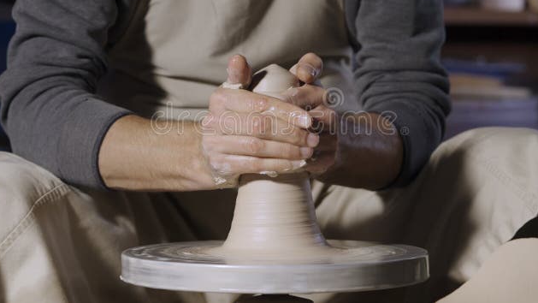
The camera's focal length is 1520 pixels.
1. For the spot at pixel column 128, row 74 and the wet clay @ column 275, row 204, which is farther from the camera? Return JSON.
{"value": "spot at pixel column 128, row 74"}
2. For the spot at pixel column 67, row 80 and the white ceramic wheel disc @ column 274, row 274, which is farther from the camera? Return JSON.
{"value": "spot at pixel column 67, row 80"}
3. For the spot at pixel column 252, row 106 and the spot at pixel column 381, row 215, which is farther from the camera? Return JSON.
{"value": "spot at pixel column 381, row 215"}
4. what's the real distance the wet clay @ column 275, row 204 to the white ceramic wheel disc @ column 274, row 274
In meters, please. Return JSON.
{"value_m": 0.13}
